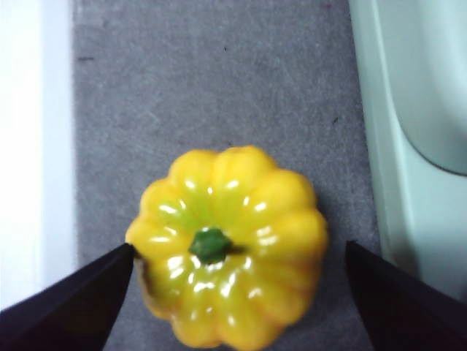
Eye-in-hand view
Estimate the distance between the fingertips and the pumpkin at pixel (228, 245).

Roughly 0.022 m

